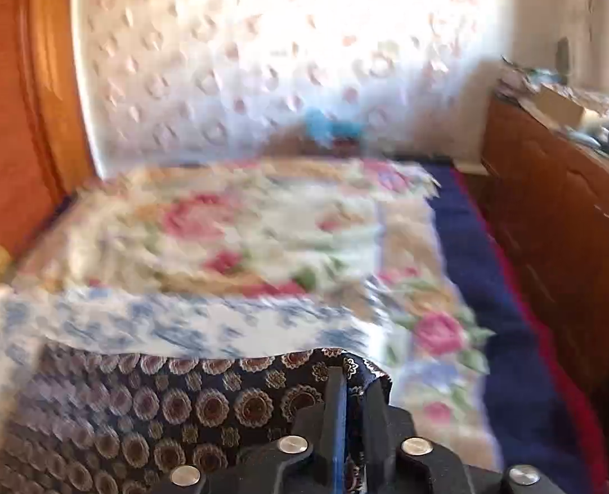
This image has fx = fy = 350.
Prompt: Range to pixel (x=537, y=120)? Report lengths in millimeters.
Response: Depth: 1219 millimeters.

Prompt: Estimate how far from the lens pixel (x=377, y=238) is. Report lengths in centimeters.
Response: Roughly 89.7 centimeters.

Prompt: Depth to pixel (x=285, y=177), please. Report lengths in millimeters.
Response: It's about 1213 millimeters away.

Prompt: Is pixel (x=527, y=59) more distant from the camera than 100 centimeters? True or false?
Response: true

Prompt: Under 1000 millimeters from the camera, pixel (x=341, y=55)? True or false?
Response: false

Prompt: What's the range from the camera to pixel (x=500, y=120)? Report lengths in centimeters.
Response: About 156.7 centimeters from the camera.

